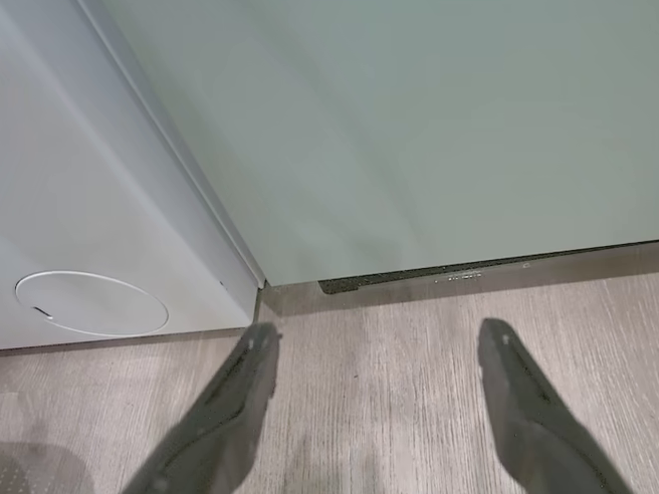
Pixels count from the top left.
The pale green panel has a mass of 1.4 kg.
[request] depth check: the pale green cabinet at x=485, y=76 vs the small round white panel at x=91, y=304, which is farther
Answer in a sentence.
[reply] The small round white panel is further.
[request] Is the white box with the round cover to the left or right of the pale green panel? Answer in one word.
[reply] Left
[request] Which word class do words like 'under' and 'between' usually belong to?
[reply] Prepositions
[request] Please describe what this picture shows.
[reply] Two dark gripper fingers reach over a wood-look floor, towards a white appliance-like box and a large pale green panel standing side by side.
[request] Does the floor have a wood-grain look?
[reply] Yes, the floor has a wood-grain look.
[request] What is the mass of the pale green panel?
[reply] 1.4 kg
